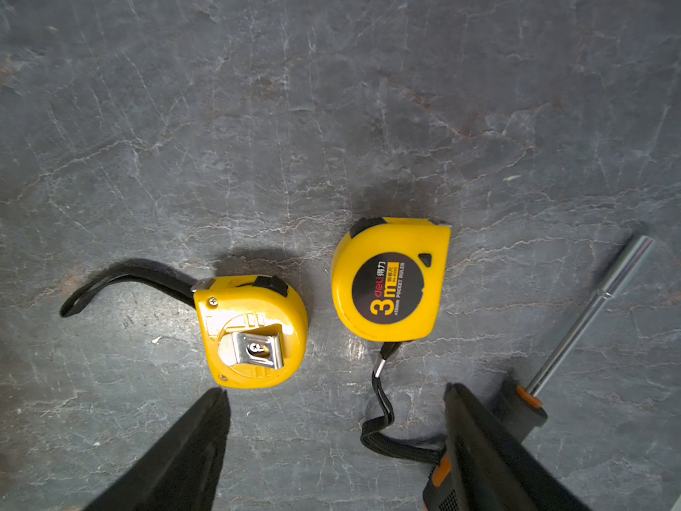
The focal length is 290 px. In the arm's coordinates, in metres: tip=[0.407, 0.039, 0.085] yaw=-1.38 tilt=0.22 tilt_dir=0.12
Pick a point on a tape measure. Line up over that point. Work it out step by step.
Tape measure: pixel (250, 309)
Spot straight below the gripper: (334, 306)
Offset right in the picture ≈ -0.042 m
Offset up in the picture ≈ 0.009 m
Picture right, in the arm's axes = (cos(yaw), sin(yaw)) = (cos(-1.38), sin(-1.38)) = (0.190, -0.982)
Picture up, in the arm's axes = (-sin(yaw), cos(yaw)) = (0.982, 0.190)
Move = offset right × picture right + offset up × picture up = -0.042 × (0.190, -0.982) + 0.009 × (0.982, 0.190) = (0.001, 0.043) m
Target = tip + move = (0.407, 0.039) + (0.001, 0.043) = (0.408, 0.082) m
Distance to move = √(0.001² + 0.043²) = 0.043 m
Already lined up (within 0.02 m)? 0.043 ≥ 0.02, so no
